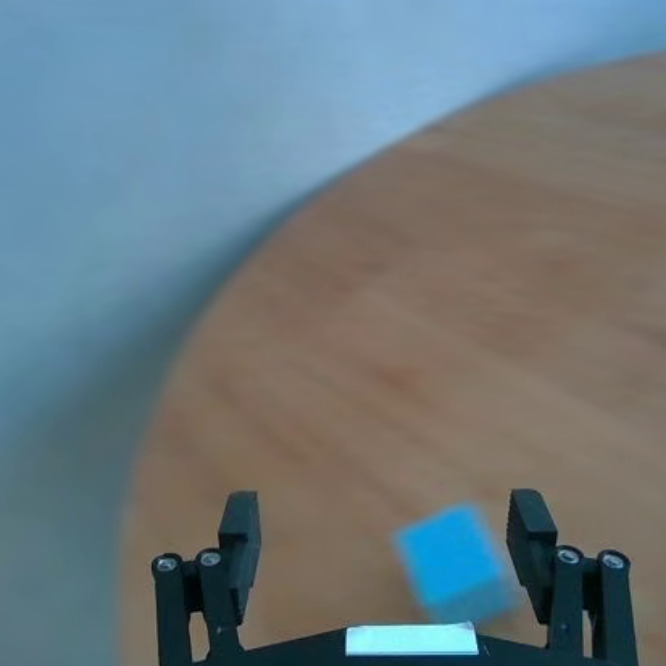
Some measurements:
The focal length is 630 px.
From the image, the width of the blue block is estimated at 31 millimetres.
